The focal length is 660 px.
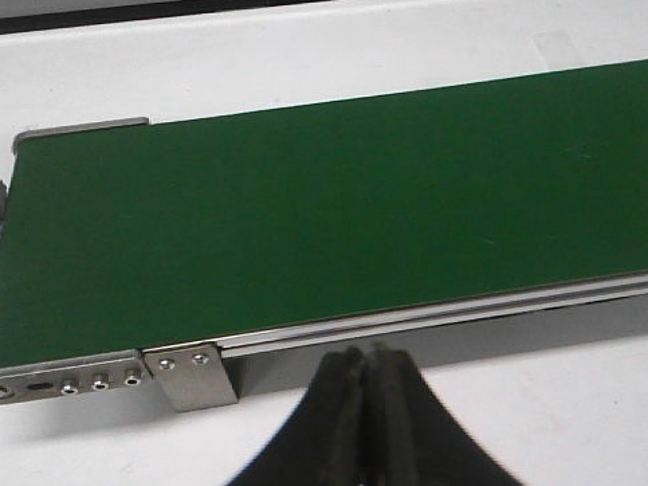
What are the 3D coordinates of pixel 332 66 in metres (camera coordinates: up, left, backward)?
(0.139, -0.007, -0.521)

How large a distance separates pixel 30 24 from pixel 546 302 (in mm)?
479

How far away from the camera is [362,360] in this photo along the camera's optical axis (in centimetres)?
11.6

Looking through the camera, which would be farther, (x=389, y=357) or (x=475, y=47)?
(x=475, y=47)

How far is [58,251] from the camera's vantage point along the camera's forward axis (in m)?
0.349

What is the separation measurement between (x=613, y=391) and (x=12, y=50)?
51.3cm

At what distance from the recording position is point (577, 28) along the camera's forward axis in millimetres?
531

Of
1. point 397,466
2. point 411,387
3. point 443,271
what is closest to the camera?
point 397,466

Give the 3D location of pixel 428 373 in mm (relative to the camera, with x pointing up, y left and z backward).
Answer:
(-74, -59, -370)

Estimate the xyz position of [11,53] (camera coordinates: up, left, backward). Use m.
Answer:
(0.153, 0.250, -0.550)

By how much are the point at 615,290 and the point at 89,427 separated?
0.285 m

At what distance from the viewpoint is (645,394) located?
0.351m

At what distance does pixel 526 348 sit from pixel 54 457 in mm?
263

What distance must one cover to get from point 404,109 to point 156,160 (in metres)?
0.147

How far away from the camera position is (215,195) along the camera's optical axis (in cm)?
36.5

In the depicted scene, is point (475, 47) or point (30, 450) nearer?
point (30, 450)

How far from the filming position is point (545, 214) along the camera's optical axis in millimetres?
340

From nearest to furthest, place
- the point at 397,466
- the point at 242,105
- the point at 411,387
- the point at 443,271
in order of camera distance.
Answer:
the point at 397,466
the point at 411,387
the point at 443,271
the point at 242,105

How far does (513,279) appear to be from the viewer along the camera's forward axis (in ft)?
1.044

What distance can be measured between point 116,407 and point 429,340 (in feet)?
0.587

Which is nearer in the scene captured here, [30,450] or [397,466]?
[397,466]

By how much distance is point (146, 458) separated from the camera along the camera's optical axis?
353 mm

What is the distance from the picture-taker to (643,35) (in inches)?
20.50
